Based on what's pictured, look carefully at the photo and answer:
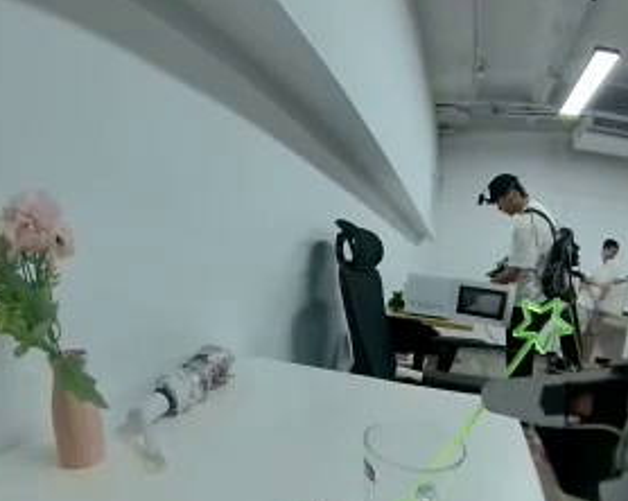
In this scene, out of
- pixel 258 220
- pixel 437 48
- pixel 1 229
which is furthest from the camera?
pixel 437 48

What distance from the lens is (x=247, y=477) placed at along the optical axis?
12.41 inches

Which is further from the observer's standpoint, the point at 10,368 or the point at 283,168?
the point at 283,168

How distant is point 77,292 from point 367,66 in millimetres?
1189

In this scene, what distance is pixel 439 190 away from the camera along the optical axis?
15.943 feet

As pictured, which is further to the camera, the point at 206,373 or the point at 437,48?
the point at 437,48

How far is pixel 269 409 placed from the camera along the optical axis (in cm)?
50.0

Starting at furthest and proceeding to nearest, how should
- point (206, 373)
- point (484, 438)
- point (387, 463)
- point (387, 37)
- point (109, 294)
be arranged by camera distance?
point (387, 37) > point (206, 373) > point (109, 294) > point (484, 438) > point (387, 463)

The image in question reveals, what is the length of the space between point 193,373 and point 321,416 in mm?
222

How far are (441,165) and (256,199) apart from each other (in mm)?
4615

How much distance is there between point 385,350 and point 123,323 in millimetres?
986

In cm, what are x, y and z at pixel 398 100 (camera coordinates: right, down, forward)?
(45.1, -83.0, 184.1)

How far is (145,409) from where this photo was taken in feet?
1.304

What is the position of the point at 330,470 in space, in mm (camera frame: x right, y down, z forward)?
(20, 252, 338)

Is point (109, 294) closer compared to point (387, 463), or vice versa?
point (387, 463)

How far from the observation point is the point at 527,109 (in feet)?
12.672

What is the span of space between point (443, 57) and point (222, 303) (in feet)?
11.973

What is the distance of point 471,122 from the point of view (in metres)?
4.577

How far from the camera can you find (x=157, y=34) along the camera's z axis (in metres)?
0.565

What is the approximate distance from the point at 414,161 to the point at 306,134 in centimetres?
152.2

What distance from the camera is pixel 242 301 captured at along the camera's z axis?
818 mm

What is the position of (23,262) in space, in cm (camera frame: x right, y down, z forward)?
(-26.9, -0.3, 26.5)

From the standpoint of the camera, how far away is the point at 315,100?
1.051 meters
